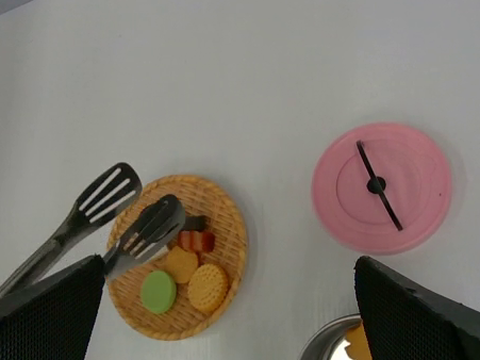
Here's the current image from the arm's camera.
### If the orange cookie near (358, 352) were in the middle of the frame, which direction, right or left, would the camera turn to put the yellow biscuit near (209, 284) there instead?
left

### If the yellow biscuit and the orange cookie got mixed up and traded places, where would the yellow biscuit sit relative to the orange cookie afterward, right or left?
right

### If objects in the photo were listed from top to bottom, which of the yellow biscuit or the orange cookie would come later?
the orange cookie

### In a top-to-bottom list of what's in the photo, would the orange cookie be placed ahead of the yellow biscuit?
no

